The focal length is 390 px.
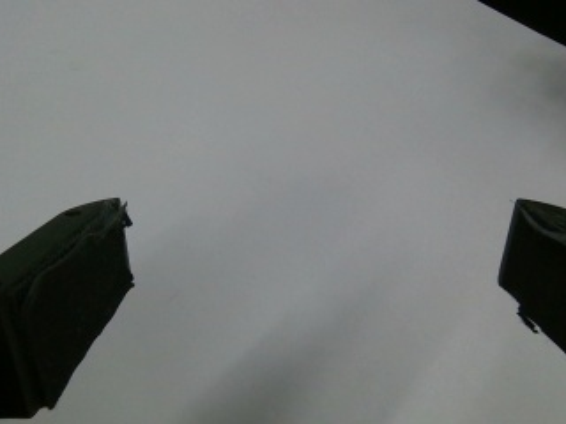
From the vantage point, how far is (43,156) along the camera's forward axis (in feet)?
0.60

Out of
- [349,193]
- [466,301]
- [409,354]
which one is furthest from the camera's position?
[349,193]

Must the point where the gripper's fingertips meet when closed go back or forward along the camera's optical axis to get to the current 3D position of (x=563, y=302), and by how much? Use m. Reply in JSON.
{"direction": "back", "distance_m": 0.041}

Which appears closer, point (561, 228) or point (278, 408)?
point (561, 228)

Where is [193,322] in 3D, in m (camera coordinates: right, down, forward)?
(-0.034, 0.043, 0.149)

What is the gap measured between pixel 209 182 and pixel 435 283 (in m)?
0.12

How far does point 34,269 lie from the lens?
64 millimetres

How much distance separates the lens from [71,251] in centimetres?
7.1

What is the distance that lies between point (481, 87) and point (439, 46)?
0.06 meters

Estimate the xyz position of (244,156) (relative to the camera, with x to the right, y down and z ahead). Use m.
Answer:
(-0.020, -0.030, 0.209)

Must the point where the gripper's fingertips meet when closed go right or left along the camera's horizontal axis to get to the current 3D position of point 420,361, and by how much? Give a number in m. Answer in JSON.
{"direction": "right", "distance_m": 0.045}

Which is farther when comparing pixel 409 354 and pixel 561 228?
pixel 409 354

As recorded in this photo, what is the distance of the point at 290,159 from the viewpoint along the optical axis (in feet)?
0.70

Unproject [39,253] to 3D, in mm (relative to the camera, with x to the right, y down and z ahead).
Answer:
(-42, 7, 67)

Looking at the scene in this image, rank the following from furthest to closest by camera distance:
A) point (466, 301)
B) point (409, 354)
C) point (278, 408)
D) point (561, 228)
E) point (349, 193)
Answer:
point (349, 193) → point (466, 301) → point (409, 354) → point (278, 408) → point (561, 228)

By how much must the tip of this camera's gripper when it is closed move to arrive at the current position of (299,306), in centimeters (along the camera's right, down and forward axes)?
(-0.5, 3.2, 4.8)

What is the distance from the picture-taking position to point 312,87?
260mm

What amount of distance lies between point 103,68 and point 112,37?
0.03m

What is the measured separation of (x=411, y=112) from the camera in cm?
26.5

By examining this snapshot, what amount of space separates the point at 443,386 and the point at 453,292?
4.6 cm

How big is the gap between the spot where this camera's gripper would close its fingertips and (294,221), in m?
0.07

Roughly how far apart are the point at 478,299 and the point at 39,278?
7.11 inches

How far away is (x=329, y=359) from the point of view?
0.15 m

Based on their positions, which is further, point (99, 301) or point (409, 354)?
point (409, 354)

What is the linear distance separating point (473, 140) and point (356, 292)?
157 millimetres

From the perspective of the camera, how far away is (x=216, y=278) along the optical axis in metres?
0.16

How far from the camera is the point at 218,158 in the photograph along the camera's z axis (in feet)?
0.67
